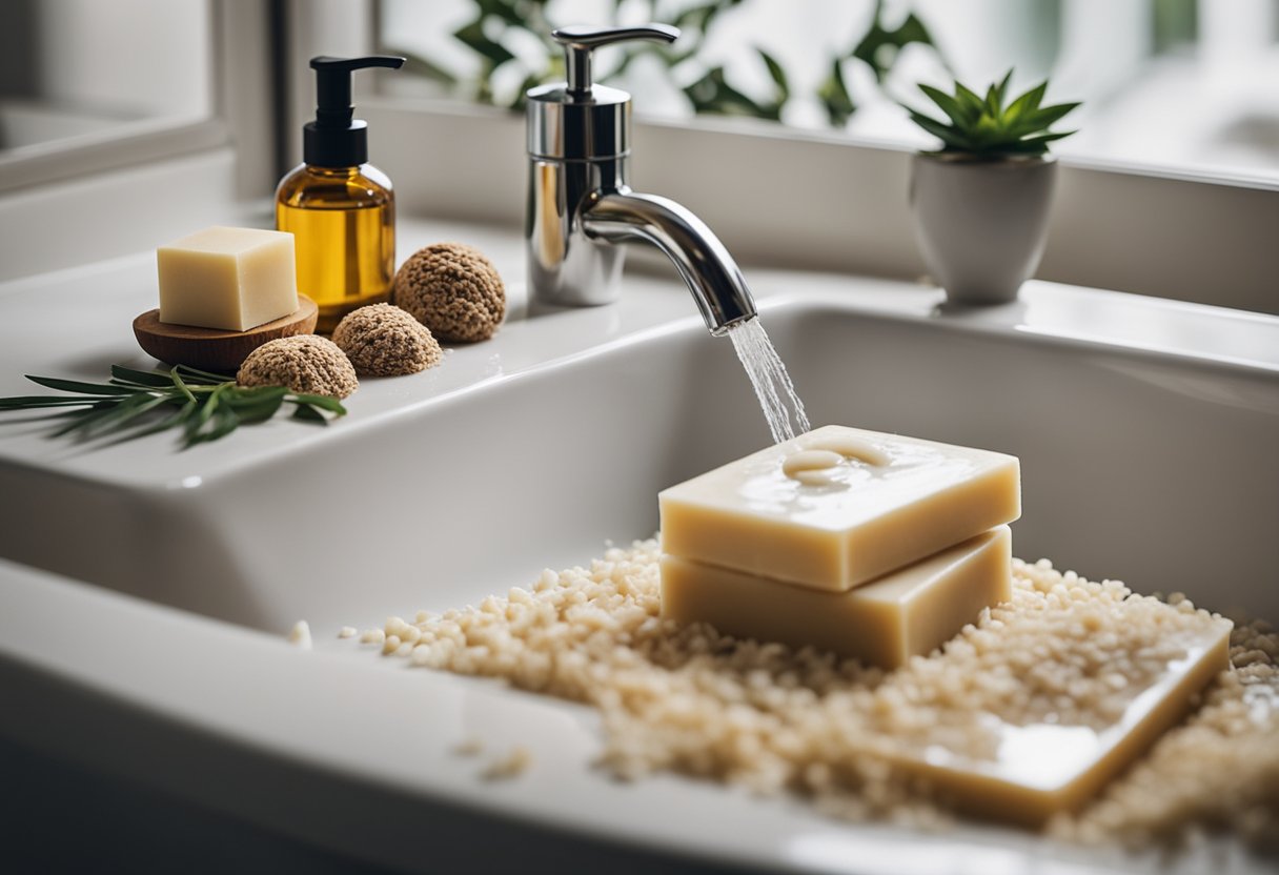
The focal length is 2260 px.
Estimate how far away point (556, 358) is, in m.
1.148
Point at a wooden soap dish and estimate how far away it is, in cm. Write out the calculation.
Position in the image: (218, 339)
Edges: (140, 346), (315, 328)
Size in the image = sqrt((315 - 140)**2 + (346 - 328)**2) = 176 px
Physical size ~ 8.5 cm
Depth = focal length * physical size / size in the image = 2260 * 8.5 / 176 = 109.1 cm
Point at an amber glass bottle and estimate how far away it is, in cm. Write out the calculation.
Position in the image: (339, 201)
Edges: (337, 58), (337, 324)
Size in the image = 324 - 58 = 266 px
Physical size ~ 13.7 cm
Depth = focal length * physical size / size in the image = 2260 * 13.7 / 266 = 116.4 cm
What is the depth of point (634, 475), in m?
1.209
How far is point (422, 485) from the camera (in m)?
1.077
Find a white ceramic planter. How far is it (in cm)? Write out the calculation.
Position in the image: (981, 222)
Edges: (977, 159), (983, 303)
Size in the image = sqrt((983 - 977)**2 + (303 - 159)**2) = 144 px
Physical size ~ 7.8 cm
Depth = focal length * physical size / size in the image = 2260 * 7.8 / 144 = 122.4 cm
